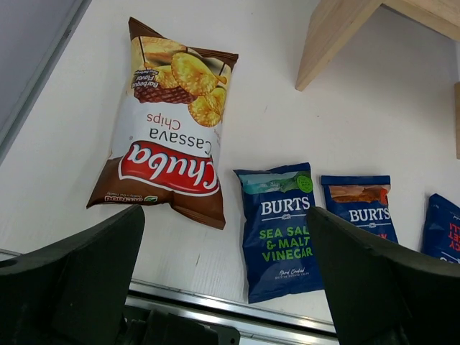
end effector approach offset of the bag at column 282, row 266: 75 millimeters.
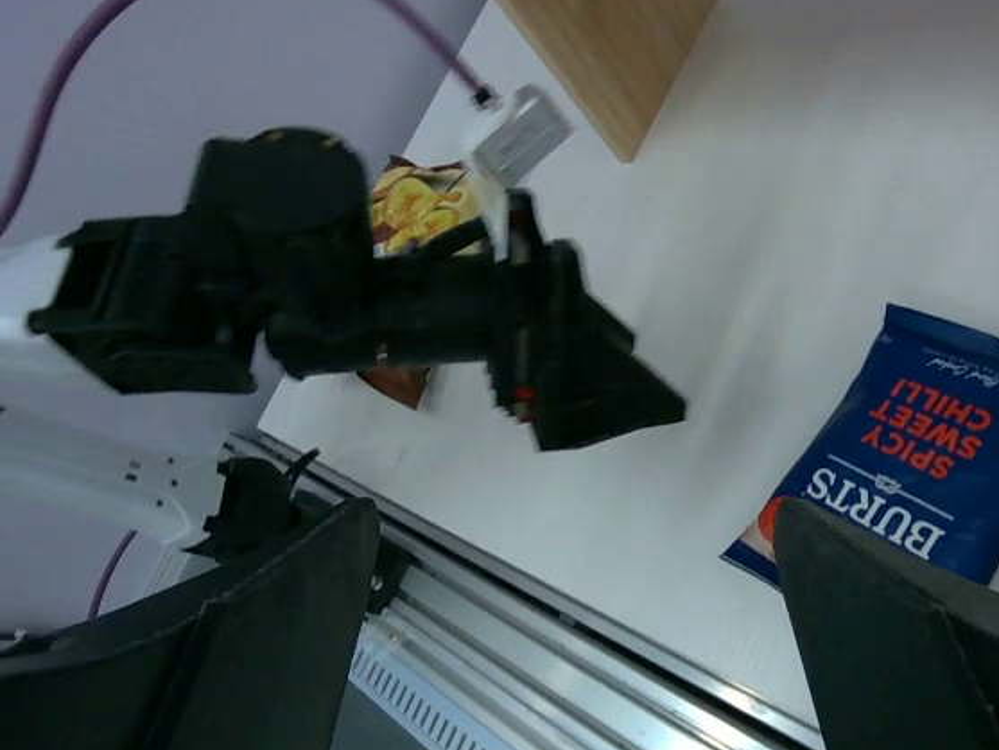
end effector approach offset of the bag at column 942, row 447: 157 millimeters.
